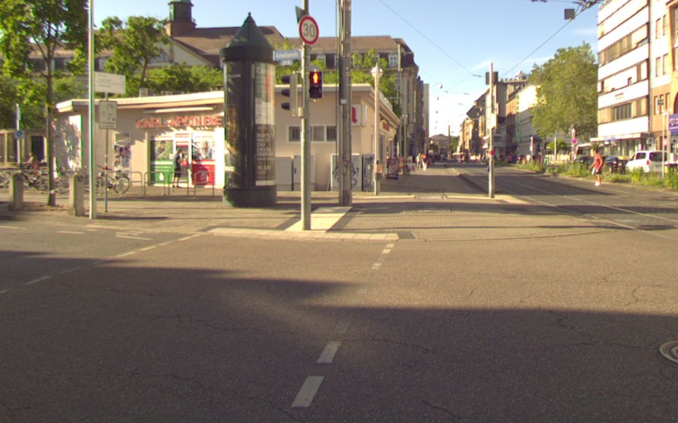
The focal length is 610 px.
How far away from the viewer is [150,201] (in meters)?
18.9

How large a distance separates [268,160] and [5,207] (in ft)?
23.8

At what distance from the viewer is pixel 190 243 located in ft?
34.9

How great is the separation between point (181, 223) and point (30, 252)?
4556 millimetres

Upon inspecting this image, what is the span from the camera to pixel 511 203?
53.8 feet

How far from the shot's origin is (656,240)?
363 inches

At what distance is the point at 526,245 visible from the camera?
9134mm

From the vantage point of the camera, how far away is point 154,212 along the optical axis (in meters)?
16.1

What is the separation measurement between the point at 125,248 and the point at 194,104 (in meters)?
18.2

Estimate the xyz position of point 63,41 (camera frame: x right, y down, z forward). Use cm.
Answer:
(-776, -470, 1752)

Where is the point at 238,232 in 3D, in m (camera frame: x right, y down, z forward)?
(-1.93, 0.39, 12.09)

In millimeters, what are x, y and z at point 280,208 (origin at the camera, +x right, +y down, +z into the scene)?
(-1514, -96, 16191)

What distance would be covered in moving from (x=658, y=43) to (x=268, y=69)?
45641 millimetres

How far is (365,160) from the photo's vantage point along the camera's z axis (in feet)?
76.9

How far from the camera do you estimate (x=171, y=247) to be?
9933 millimetres

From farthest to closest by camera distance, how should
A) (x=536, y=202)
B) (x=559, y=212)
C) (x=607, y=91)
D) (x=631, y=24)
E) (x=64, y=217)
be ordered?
1. (x=607, y=91)
2. (x=631, y=24)
3. (x=536, y=202)
4. (x=64, y=217)
5. (x=559, y=212)

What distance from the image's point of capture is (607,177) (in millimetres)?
30362

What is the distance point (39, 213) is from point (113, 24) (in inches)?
991

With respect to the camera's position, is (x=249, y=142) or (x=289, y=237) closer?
(x=289, y=237)

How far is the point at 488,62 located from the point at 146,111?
16.5 meters

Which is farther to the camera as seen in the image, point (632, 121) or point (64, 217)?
point (632, 121)

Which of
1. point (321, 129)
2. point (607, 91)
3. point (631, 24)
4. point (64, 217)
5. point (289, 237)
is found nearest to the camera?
point (289, 237)

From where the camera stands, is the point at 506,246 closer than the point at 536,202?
Yes
